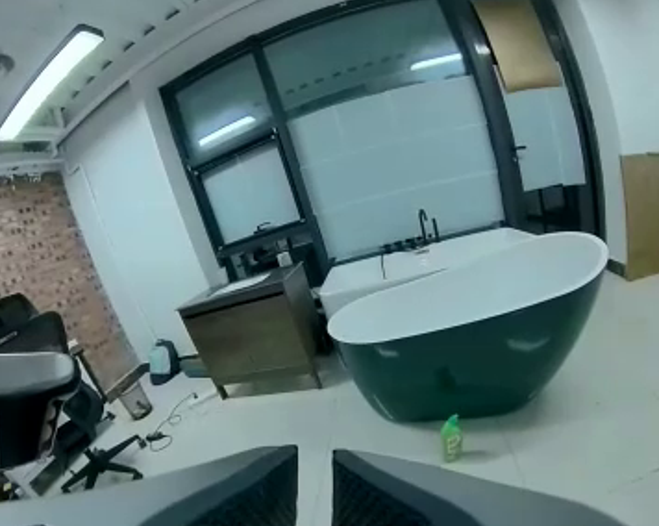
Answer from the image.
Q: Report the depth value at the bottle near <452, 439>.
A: 0.84 m
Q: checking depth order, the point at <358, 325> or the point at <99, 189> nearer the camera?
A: The point at <358, 325>
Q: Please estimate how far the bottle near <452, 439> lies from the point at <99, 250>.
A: 3.26 m
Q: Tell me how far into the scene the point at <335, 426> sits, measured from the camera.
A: 1.23 m
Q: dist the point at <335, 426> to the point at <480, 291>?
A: 1.03 m
